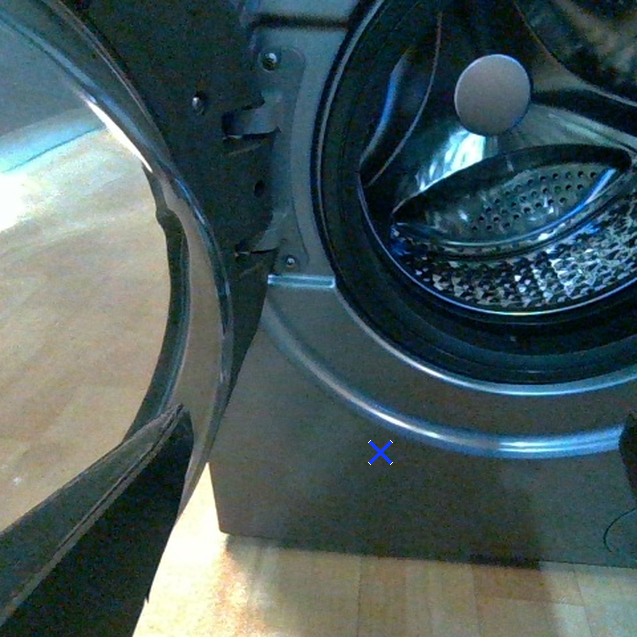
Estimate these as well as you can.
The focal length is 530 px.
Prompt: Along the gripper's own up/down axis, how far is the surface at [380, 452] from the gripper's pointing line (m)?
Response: 0.309 m down

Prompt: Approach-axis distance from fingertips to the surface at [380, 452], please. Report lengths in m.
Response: roughly 0.320 m

